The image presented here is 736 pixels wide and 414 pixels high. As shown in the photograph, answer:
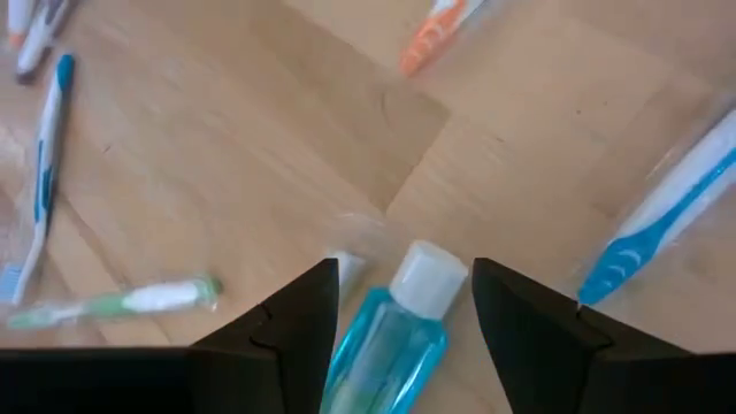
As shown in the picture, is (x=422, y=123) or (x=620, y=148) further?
(x=422, y=123)

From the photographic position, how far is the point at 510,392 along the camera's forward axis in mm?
85

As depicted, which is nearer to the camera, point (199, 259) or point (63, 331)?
point (199, 259)

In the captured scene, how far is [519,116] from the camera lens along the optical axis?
12.6 cm

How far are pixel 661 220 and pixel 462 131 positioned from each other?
0.215ft

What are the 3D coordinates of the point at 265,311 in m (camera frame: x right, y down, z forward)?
(-0.020, 0.020, 0.071)

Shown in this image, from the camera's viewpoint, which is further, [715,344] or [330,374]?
[330,374]

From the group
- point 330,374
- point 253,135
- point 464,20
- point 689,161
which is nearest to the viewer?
point 689,161

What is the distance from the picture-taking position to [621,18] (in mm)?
112

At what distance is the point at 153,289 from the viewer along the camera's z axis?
0.681 ft

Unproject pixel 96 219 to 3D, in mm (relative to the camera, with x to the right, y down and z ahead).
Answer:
(-180, 7, 241)

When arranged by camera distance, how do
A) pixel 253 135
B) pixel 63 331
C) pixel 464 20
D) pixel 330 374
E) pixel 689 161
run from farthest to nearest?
pixel 63 331
pixel 253 135
pixel 330 374
pixel 464 20
pixel 689 161

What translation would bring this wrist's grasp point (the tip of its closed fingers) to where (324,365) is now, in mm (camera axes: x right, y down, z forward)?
(-21, 18, -22)

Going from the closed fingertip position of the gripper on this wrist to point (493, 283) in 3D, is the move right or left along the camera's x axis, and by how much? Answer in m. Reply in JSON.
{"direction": "right", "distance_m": 0.020}

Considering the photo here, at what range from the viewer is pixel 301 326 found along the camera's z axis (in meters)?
0.068

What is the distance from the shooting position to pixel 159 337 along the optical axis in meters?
0.214

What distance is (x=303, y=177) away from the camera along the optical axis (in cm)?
16.6

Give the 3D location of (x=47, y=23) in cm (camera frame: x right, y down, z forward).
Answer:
(-22.2, -12.7, 25.3)

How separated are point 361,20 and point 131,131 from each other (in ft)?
0.527

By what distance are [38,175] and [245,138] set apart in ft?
0.609

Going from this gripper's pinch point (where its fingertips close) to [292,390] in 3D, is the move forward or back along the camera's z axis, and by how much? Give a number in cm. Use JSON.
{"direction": "back", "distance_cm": 4.4}

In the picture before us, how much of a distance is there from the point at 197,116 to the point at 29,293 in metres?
0.223

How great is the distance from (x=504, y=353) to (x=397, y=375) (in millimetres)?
70

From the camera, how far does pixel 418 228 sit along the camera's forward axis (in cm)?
14.3

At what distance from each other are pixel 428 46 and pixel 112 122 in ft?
0.676

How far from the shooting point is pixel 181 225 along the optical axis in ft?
0.668

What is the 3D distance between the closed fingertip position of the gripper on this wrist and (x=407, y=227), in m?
0.038
